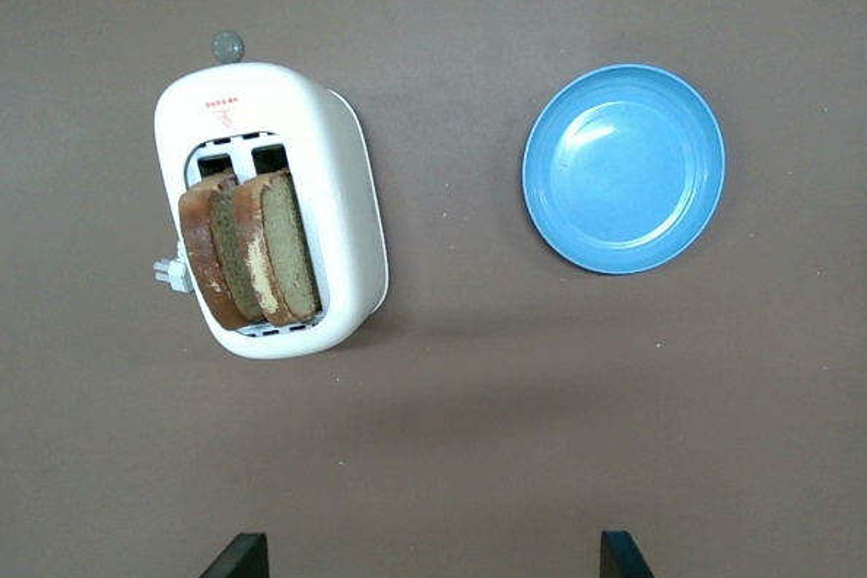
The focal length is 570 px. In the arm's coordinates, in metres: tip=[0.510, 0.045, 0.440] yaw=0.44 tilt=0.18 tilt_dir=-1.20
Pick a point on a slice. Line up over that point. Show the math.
Slice: at (270, 232)
Going straight down, the gripper lands at: (466, 274)
Offset right in the picture ≈ -0.124 m
Offset up in the picture ≈ 0.067 m
Picture right, in the arm's axes = (cos(yaw), sin(yaw)) = (cos(0.44), sin(0.44)) = (0.905, 0.426)
Picture up, in the arm's axes = (-sin(yaw), cos(yaw)) = (-0.426, 0.905)
Move = offset right × picture right + offset up × picture up = -0.124 × (0.905, 0.426) + 0.067 × (-0.426, 0.905) = (-0.141, 0.008) m
New position = tip + move = (0.510, 0.045) + (-0.141, 0.008) = (0.369, 0.053) m
Length of the move = √((-0.141)² + 0.008²) = 0.141 m
Lined up before the move (within 0.02 m)? 0.141 ≥ 0.02, so no
